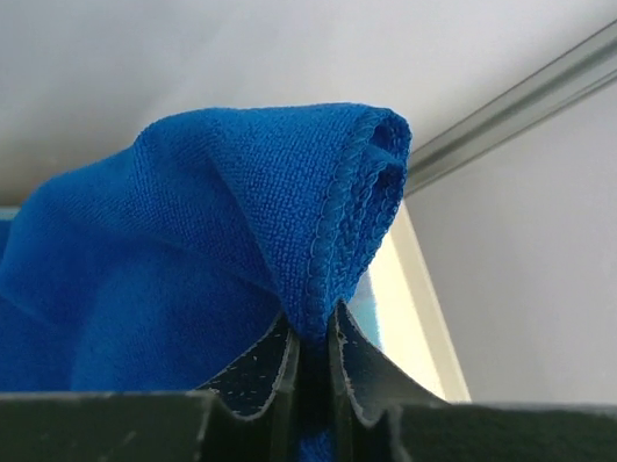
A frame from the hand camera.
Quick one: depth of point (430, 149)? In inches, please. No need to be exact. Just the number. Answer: 17
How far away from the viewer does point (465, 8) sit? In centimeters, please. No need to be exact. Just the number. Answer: 22
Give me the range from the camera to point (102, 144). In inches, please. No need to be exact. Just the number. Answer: 9
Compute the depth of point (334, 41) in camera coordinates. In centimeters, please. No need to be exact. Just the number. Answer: 21
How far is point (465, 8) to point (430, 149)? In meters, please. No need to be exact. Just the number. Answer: 0.22
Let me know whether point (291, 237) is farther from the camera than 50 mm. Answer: Yes
